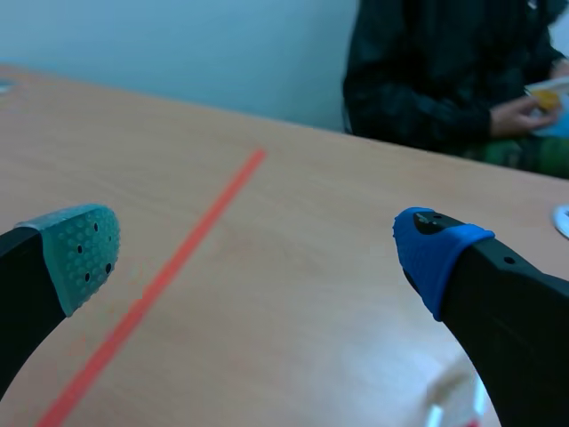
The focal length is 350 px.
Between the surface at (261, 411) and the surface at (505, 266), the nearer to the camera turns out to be the surface at (505, 266).
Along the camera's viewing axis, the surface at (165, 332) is 37.0 cm out.
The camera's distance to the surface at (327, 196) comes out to 51.3 cm.
